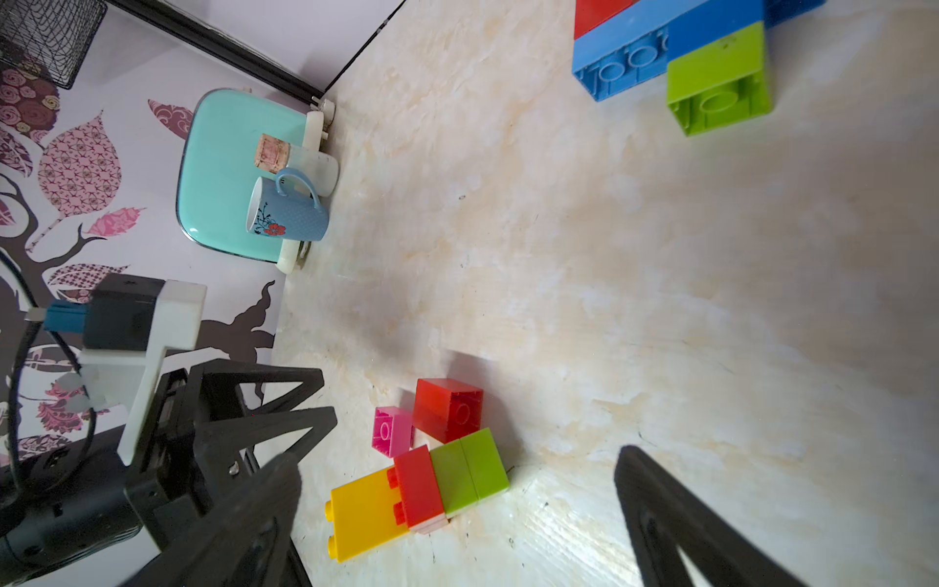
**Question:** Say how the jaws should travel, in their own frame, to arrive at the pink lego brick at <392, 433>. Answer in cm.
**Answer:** 5.5 cm to the left, 13.7 cm down and 12.9 cm forward

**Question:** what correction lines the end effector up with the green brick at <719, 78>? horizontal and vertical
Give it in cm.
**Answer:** 10.3 cm to the right and 9.7 cm up

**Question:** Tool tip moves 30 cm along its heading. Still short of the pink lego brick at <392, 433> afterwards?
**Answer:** no

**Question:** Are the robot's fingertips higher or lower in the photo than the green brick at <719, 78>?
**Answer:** lower

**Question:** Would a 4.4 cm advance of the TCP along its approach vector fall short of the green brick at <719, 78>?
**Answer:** yes

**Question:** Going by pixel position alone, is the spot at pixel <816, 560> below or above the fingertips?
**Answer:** below

